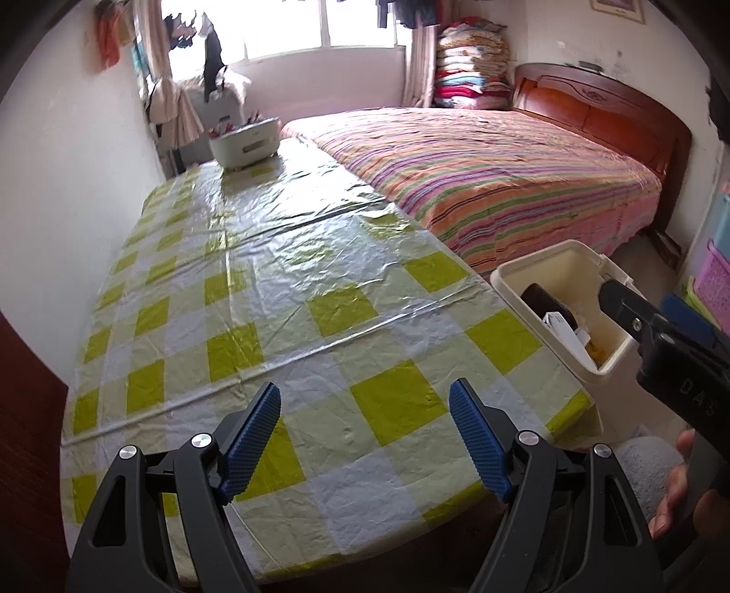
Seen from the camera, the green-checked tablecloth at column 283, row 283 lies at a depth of 304 millimetres.
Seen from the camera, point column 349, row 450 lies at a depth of 176 millimetres.
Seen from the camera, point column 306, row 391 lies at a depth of 211 millimetres.
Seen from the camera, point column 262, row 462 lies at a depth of 171 millimetres.
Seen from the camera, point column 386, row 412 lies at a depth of 195 millimetres.
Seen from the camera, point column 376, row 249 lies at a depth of 334 millimetres.
